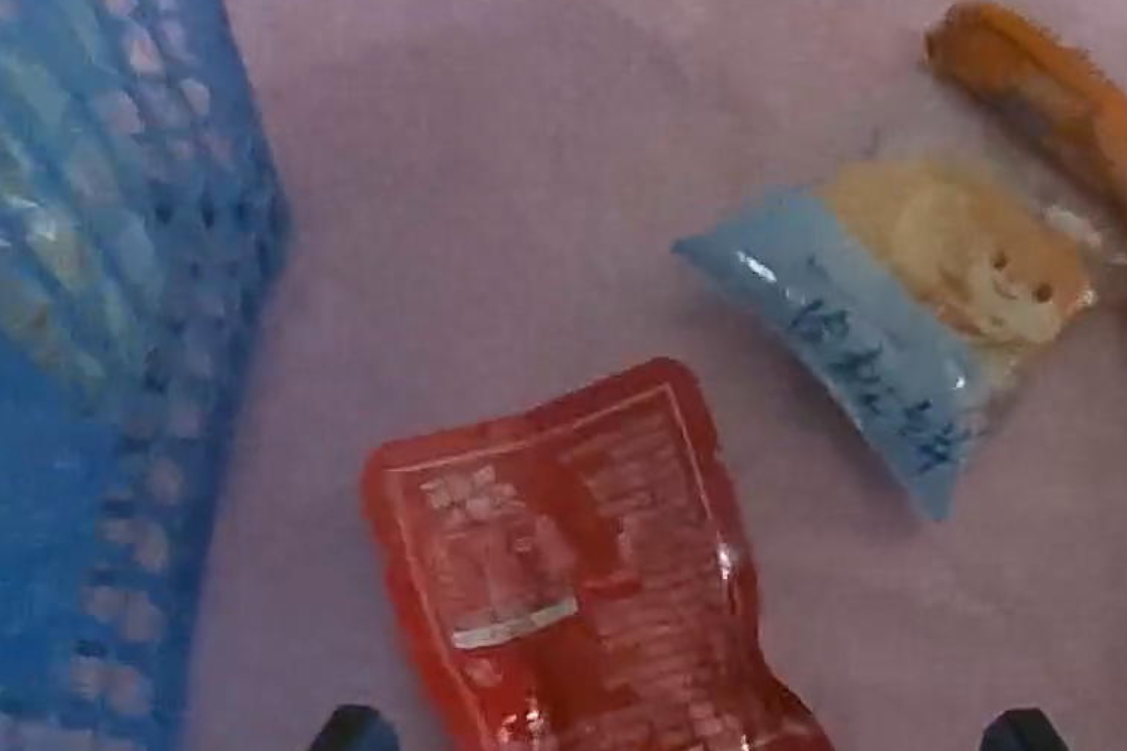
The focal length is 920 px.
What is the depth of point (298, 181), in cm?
18.5
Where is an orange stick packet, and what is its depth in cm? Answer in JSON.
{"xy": [1097, 163], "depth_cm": 16.7}
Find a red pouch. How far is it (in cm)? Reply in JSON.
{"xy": [603, 642], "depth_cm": 13.6}
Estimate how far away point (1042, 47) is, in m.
0.171
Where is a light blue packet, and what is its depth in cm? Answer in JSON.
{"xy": [888, 320], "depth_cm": 14.4}
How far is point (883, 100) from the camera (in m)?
0.191
